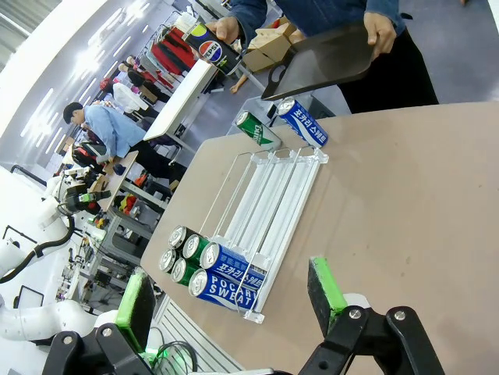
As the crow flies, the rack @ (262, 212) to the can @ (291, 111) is 0.242 m.
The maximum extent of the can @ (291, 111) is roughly 0.136 m.
